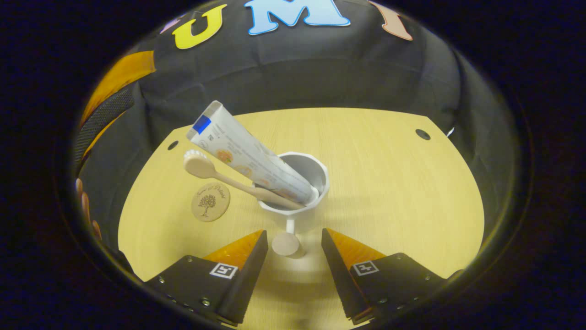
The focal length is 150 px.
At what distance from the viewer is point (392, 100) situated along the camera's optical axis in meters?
0.442

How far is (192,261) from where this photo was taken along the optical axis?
6.0 centimetres

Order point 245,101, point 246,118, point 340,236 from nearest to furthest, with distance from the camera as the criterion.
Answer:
point 340,236 < point 246,118 < point 245,101

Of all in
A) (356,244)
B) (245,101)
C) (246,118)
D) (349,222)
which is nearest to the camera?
(356,244)

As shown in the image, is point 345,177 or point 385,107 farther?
point 385,107

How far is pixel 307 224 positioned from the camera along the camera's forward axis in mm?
162

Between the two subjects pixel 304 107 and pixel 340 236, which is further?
pixel 304 107

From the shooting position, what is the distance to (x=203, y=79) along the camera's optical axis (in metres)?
0.439

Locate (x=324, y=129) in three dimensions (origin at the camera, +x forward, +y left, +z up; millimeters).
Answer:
(366, -79, 117)

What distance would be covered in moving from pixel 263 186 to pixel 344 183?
16.0cm

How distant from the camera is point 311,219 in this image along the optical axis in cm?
14.8

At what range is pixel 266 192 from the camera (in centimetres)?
12.5

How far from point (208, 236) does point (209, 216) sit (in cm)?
4.3

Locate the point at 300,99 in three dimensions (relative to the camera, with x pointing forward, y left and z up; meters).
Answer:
(0.521, -0.024, 0.312)

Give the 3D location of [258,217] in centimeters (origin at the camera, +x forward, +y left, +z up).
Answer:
(21.5, 5.5, -8.6)

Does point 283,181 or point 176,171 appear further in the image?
point 176,171

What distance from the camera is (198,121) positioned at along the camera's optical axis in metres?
0.082

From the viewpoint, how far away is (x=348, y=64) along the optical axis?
0.371 metres

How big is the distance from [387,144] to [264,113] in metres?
0.406

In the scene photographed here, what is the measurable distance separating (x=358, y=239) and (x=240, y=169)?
18.3 centimetres

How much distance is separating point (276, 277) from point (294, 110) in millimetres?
501

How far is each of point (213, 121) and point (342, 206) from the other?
0.209 metres

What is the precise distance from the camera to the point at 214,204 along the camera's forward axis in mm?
233
